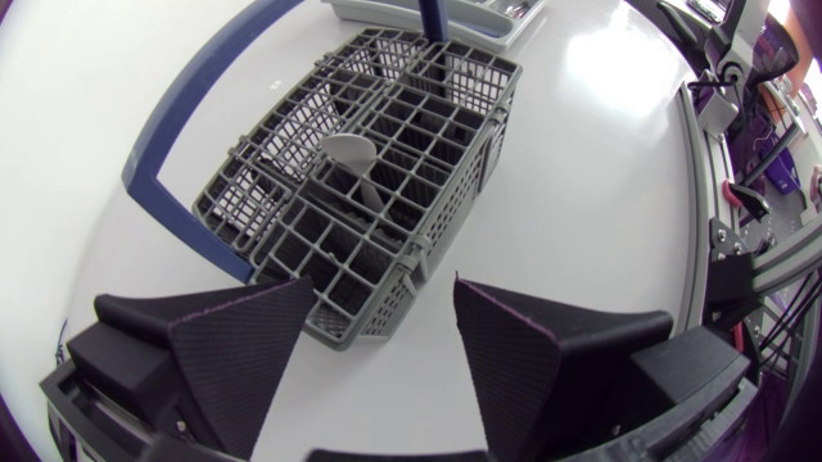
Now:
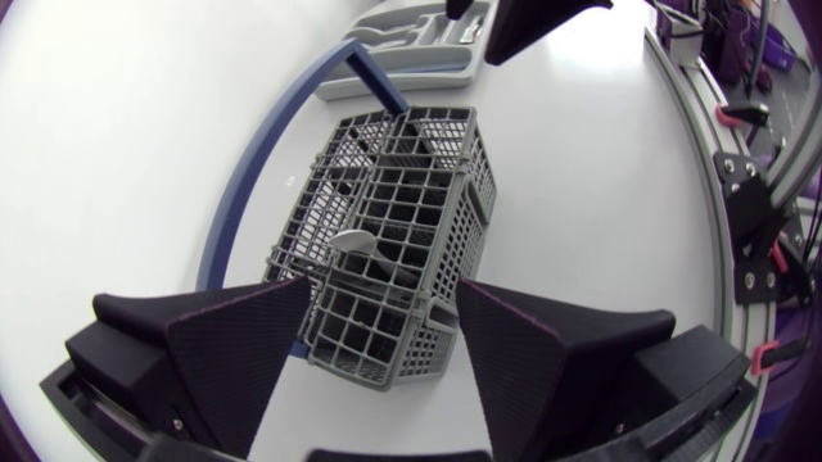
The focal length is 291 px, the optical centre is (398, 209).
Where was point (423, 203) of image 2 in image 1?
[443, 136]
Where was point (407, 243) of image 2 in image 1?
[413, 174]
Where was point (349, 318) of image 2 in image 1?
[316, 245]
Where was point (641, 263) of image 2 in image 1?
[617, 288]
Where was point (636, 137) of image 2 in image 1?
[643, 170]
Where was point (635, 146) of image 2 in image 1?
[640, 177]
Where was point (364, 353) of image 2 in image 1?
[324, 295]
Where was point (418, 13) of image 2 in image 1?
out of view
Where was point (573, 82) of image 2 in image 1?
[600, 95]
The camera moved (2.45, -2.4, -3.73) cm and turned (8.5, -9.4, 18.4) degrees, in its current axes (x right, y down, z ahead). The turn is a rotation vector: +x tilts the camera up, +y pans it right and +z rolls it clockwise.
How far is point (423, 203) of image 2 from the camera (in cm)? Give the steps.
Same point in image 1: (443, 136)
Lens distortion: small
With the camera's turn undone = (443, 136) rotated by (-8.5, 9.4, -18.4) degrees = (472, 160)
Parallax in x = 472 − 423 = 49 px
Pixels from centre = 472 − 398 = 74 px
Depth = (focal length × move right − pixels from centre × move ahead) / parallax = (291 × 2.45 − 74 × (-3.73)) / 49 = (712.95 − (-276.02)) / 49 = 988.97 / 49 = 20.2 cm
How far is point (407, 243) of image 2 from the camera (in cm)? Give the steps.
Same point in image 1: (413, 174)
Lens distortion: small
With the camera's turn undone = (413, 174) rotated by (-8.5, 9.4, -18.4) degrees = (455, 206)
Parallax in x = 455 − 407 = 48 px
Pixels from centre = 455 − 398 = 57 px
Depth = (focal length × move right − pixels from centre × move ahead) / parallax = (291 × 2.45 − 57 × (-3.73)) / 48 = (712.95 − (-212.61)) / 48 = 925.56 / 48 = 19.3 cm
